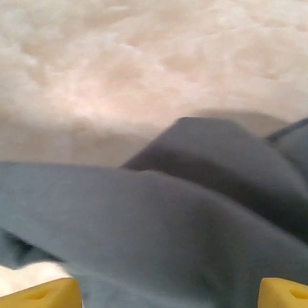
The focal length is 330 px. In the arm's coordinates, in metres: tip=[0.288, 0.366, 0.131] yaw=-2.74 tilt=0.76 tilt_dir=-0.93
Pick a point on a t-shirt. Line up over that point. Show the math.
T-shirt: pixel (193, 234)
Where the gripper would land: (197, 283)
Offset right in the picture ≈ -0.001 m
Offset up in the picture ≈ 0.022 m
Picture right, in the arm's axes = (cos(yaw), sin(yaw)) = (cos(-2.74), sin(-2.74)) = (-0.920, -0.391)
Picture up, in the arm's axes = (-sin(yaw), cos(yaw)) = (0.391, -0.920)
Move = offset right × picture right + offset up × picture up = -0.001 × (-0.920, -0.391) + 0.022 × (0.391, -0.920) = (0.010, -0.020) m
Goal = tip + move = (0.288, 0.366) + (0.010, -0.020) = (0.298, 0.346) m
Length of the move = √(0.010² + (-0.020)²) = 0.022 m
Lined up already (within 0.02 m)? 0.022 ≥ 0.02, so no
